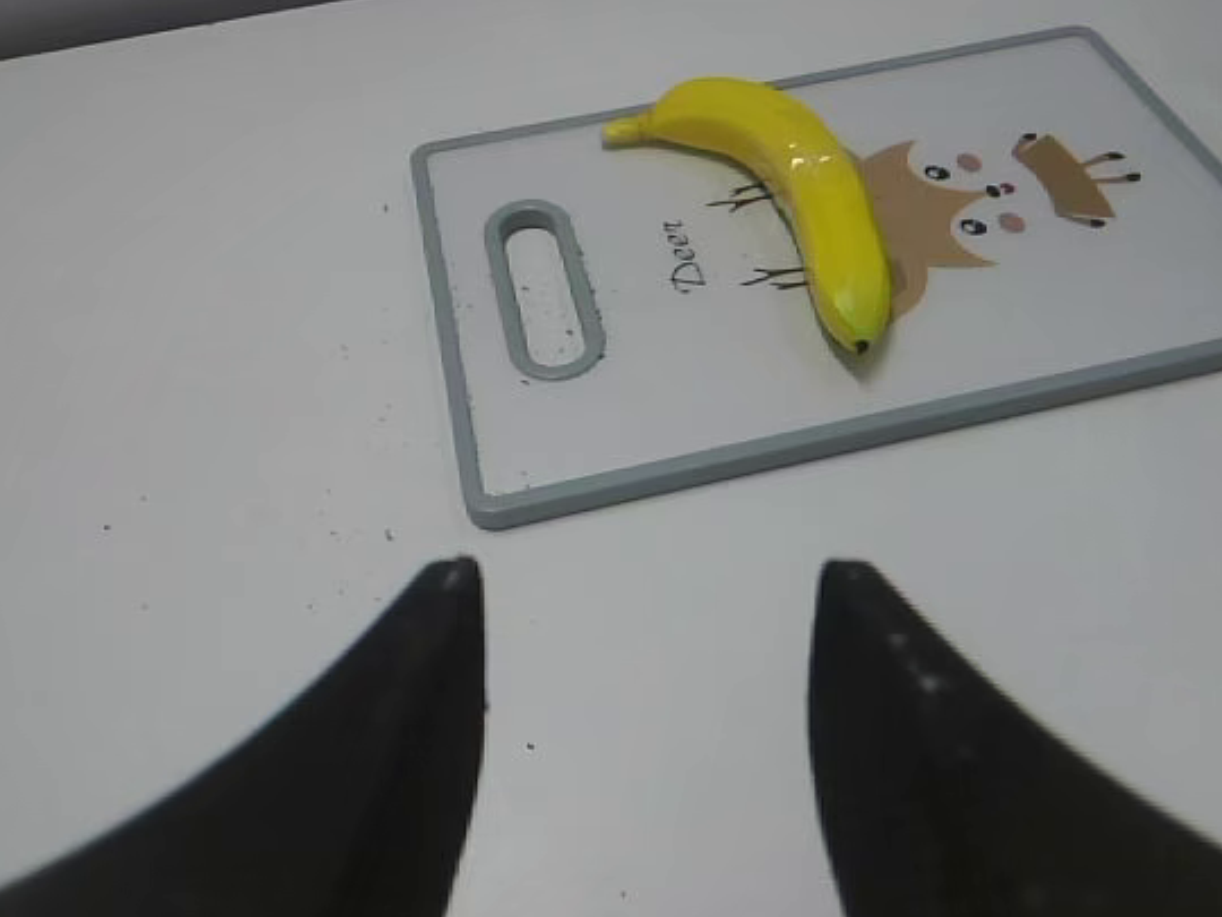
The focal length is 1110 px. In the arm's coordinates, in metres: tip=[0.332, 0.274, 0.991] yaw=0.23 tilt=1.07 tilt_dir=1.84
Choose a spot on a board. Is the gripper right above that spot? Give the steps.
Board: at (578, 494)
Spot straight below the gripper: below the picture
Gap right in the picture: about -0.035 m
Gap up in the picture: about 0.164 m
Picture right, in the arm's axes = (cos(yaw), sin(yaw)) = (cos(0.23), sin(0.23)) = (0.974, 0.228)
Picture up, in the arm's axes = (-sin(yaw), cos(yaw)) = (-0.228, 0.974)
Move = gap right * picture right + gap up * picture up = -0.035 * (0.974, 0.228) + 0.164 * (-0.228, 0.974) = (-0.071, 0.152) m
Target = tip + move = (0.332, 0.274) + (-0.071, 0.152) = (0.261, 0.426) m
Distance to move = sqrt((-0.071)^2 + 0.152^2) = 0.168 m
Lined up (within 0.02 m)? 0.168 >= 0.02, so no
